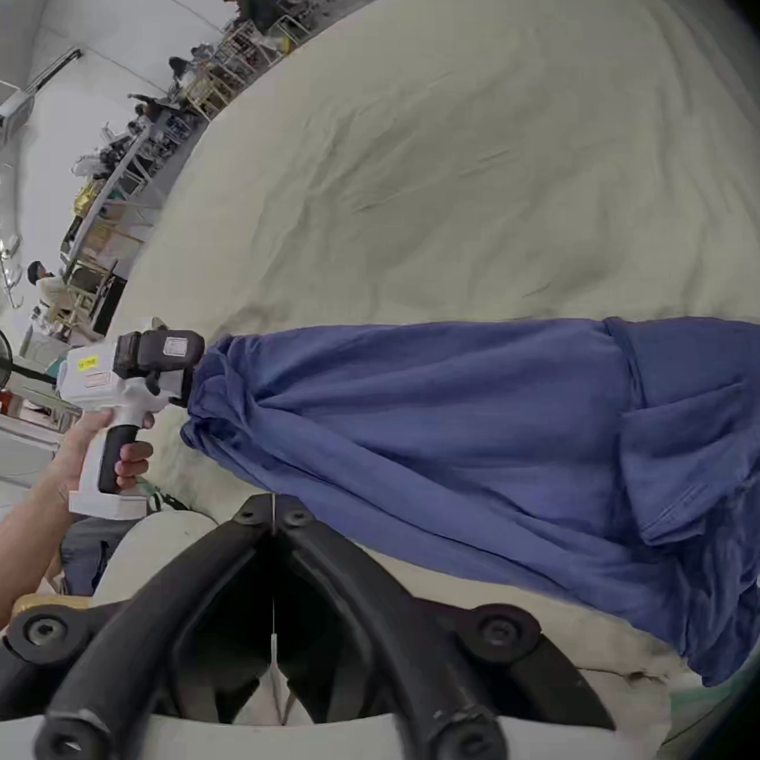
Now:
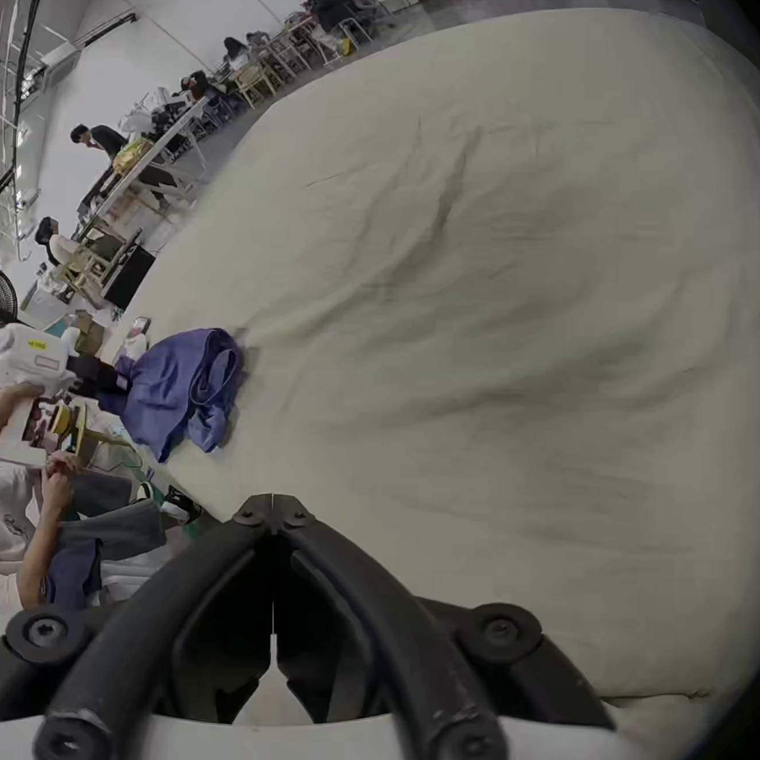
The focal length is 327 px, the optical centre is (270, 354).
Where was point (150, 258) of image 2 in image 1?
[123, 283]
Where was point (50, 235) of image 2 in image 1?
[37, 279]
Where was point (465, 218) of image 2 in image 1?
[326, 203]
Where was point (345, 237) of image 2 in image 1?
[244, 243]
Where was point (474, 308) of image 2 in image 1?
[323, 282]
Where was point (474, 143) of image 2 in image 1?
[344, 128]
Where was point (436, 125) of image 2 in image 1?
[320, 119]
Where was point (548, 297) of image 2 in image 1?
[383, 256]
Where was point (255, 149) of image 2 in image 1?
[195, 169]
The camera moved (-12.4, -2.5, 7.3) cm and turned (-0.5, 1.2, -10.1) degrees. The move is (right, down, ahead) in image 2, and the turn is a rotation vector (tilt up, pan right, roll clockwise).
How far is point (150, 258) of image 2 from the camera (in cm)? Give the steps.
Same point in image 1: (123, 283)
Lens distortion: too large to triangulate
Estimated depth ~ 186.4 cm
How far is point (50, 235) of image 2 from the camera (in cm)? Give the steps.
Same point in image 1: (37, 279)
Lens distortion: too large to triangulate
Estimated depth ~ 323.9 cm
